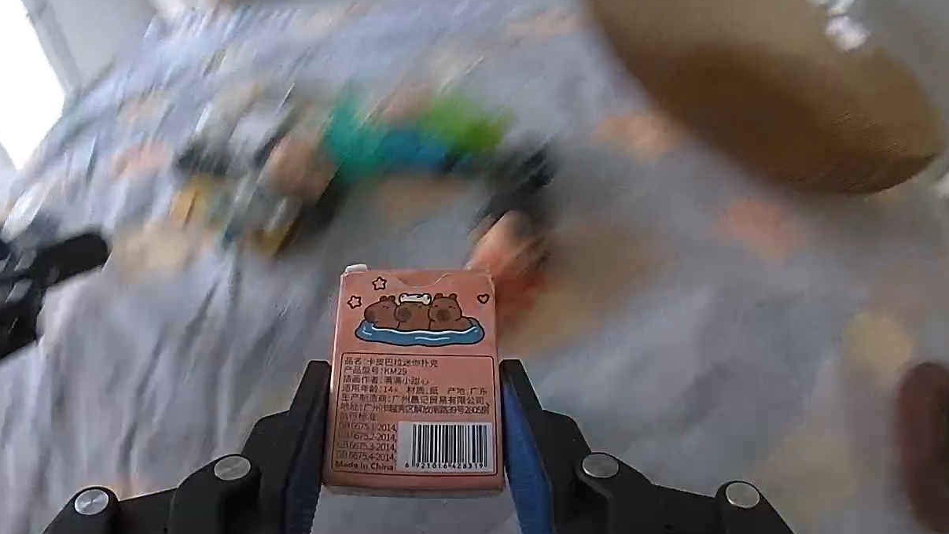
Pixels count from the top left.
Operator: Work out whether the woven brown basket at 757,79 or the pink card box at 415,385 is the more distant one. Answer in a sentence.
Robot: It's the woven brown basket.
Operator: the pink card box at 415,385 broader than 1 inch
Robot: yep
